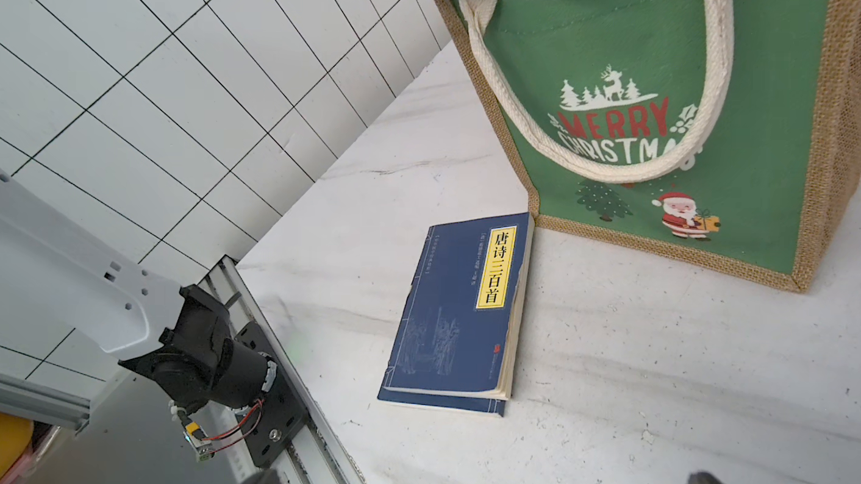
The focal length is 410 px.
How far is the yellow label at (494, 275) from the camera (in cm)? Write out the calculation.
Real span ≈ 8.5 cm
Edge pixels: (489, 308), (503, 227)
Apparent span = sqrt((503 - 489)^2 + (308 - 227)^2) = 82 px
Distance = focal length * real span / apparent span = 410 * 8.5 / 82 = 42.5 cm
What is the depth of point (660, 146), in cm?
26.9
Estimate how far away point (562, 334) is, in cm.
37.3
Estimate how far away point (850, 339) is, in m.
0.283
